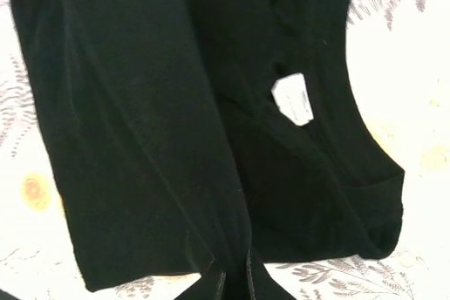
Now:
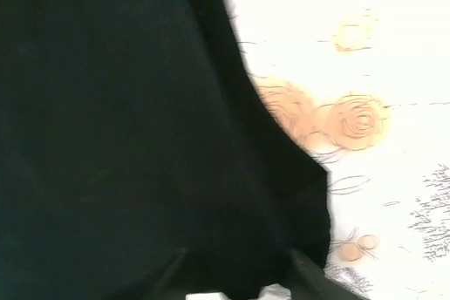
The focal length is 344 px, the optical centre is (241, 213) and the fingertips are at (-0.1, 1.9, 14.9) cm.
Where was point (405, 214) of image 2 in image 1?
out of view
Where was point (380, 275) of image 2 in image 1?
[427, 281]
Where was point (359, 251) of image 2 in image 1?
[413, 261]
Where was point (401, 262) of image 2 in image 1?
[447, 275]
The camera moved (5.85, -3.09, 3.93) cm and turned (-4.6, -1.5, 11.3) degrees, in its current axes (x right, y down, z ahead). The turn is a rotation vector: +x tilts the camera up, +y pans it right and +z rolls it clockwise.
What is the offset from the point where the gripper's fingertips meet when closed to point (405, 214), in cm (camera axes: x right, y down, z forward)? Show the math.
Same point in image 1: out of view, so can't triangulate
Estimated depth ≈ 16.9 cm
Right of the camera ≈ 8.2 cm
Down from the camera ≈ 0.1 cm
From the fingertips = (right, down, depth) − fingertips = (8.2, 0.1, 16.9) − (-0.1, 1.9, 14.9) = (8.3, -1.8, 2.0) cm
If I closed now, would that point be between the fingertips? no
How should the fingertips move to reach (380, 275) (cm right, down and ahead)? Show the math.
Same point in image 1: (427, 281)
Lens distortion: small
Corrected for the turn = (427, 281) rotated by (4.6, 1.5, -11.3) degrees = (444, 215)
Disparity in x = 444 − 380 = 64 px
Pixels from centre = 444 − 241 = 203 px
Depth = (focal length × move right − pixels from centre × move ahead) ÷ disparity = (344 × 5.85 − 203 × 3.93) ÷ 64 = (2012.4 − 797.79) ÷ 64 = 1214.61 ÷ 64 = 19.0 cm
Right of the camera = (x − centre x) × depth ÷ focal length = (380 − 241) × 19.0 ÷ 344 = 7.7 cm
Down from the camera = (y − centre y) × depth ÷ focal length = (275 − 213) × 19.0 ÷ 344 = 3.4 cm
From the fingertips = (right, down, depth) − fingertips = (7.7, 3.4, 19.0) − (-0.1, 1.9, 14.9) = (7.8, 1.5, 4.1) cm
If I closed now, would that point be between the fingertips? no
